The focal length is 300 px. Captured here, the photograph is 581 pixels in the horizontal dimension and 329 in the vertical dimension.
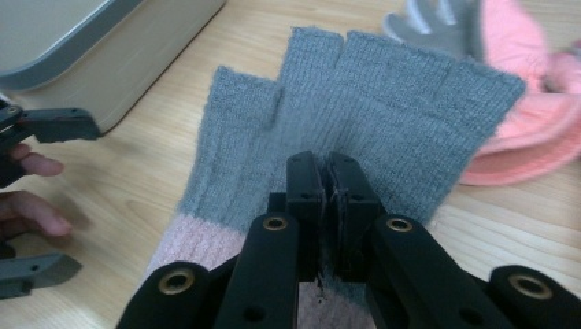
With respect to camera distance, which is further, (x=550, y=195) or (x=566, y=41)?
(x=566, y=41)

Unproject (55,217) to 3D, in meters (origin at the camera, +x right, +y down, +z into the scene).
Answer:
(-0.169, 0.038, 0.213)

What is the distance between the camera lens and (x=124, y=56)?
0.268 m

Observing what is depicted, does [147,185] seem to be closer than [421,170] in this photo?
No

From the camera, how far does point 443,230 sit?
20.5 centimetres

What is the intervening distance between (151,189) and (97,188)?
0.051 meters

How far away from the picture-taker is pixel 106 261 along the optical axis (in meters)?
0.223

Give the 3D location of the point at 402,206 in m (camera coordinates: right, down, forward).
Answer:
(0.043, 0.016, 0.113)

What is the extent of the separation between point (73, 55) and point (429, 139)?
25.7 centimetres

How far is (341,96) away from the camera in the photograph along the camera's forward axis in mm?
122

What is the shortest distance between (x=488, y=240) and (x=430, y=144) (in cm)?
13.9

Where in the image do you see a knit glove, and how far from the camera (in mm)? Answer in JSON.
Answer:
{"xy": [382, 96], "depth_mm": 114}

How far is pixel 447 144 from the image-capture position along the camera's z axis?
0.330 feet

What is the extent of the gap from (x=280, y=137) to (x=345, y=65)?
41mm

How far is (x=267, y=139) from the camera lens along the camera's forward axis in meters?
0.133

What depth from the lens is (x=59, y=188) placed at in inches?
10.32

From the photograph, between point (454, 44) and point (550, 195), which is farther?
point (454, 44)

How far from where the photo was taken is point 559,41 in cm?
27.7
